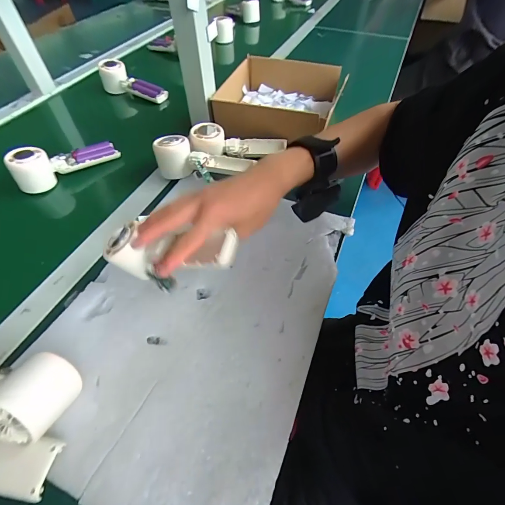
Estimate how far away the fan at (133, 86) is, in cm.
69.7
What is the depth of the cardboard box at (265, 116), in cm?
60.3
